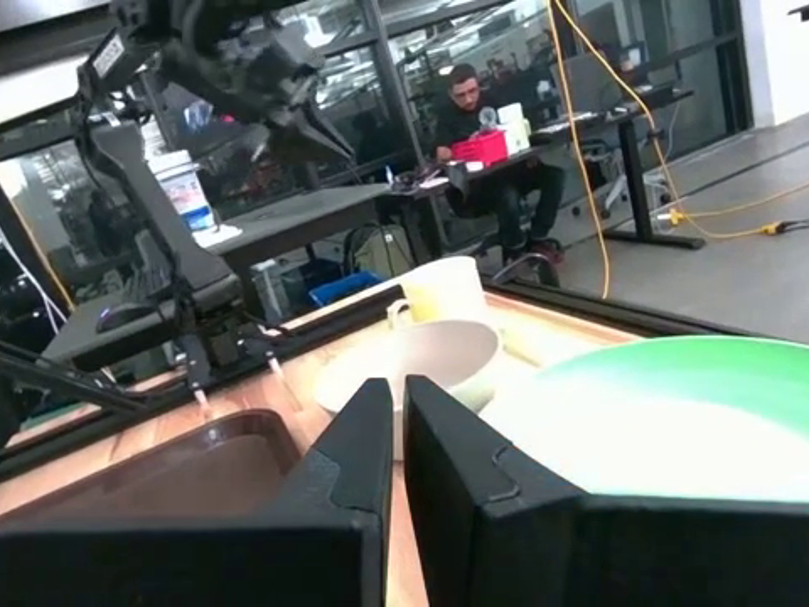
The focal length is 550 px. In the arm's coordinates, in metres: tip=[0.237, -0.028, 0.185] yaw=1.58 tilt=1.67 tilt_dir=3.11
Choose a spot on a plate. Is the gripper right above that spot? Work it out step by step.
Plate: pixel (725, 418)
Going straight down, the gripper lands: below the picture
Error right in the picture ~ 0.197 m
Error up in the picture ~ 0.244 m
Picture right, in the arm's axes = (cos(yaw), sin(yaw)) = (cos(1.58), sin(1.58)) = (-0.009, 1.000)
Picture up, in the arm's axes = (-sin(yaw), cos(yaw)) = (-1.000, -0.009)
Move = error right * picture right + error up * picture up = 0.197 * (-0.009, 1.000) + 0.244 * (-1.000, -0.009) = (-0.246, 0.195) m
New position = tip + move = (0.237, -0.028) + (-0.246, 0.195) = (-0.009, 0.167) m
Distance to move = sqrt((-0.246)**2 + 0.195**2) = 0.314 m
Lined up (within 0.02 m)? 0.314 >= 0.02, so no
